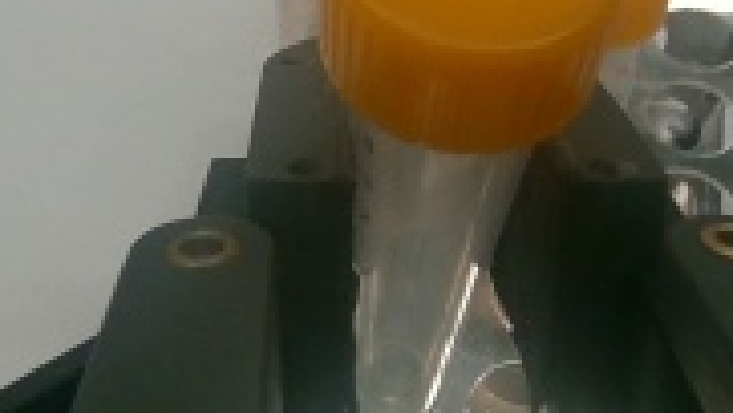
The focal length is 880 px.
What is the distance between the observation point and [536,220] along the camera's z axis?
0.083 metres

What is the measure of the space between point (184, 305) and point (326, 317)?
0.058 feet

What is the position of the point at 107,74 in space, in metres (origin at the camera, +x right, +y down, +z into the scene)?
(-0.084, -0.043, 0.283)

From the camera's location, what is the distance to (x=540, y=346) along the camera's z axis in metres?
0.085

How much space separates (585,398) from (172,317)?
0.041 metres

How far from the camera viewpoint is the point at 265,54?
28.7 centimetres

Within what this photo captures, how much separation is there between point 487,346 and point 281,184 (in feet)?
0.275

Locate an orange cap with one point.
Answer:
(471, 10)

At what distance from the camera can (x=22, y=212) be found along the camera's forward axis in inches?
10.08

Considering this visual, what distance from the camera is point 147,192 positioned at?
25.9cm

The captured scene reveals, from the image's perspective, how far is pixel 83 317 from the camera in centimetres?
23.8

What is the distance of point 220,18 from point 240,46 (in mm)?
16

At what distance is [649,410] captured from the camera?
0.081m

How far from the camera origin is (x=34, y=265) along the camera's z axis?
24.7 cm

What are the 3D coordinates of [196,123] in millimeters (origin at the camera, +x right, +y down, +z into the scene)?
(-53, -26, 273)
